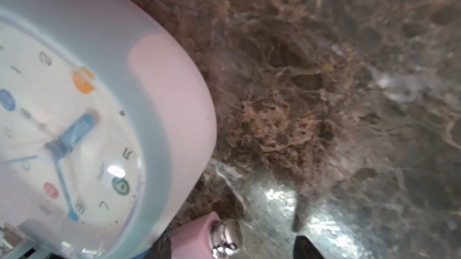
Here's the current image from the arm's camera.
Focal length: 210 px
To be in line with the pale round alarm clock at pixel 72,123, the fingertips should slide 5.3 centimeters to the left.
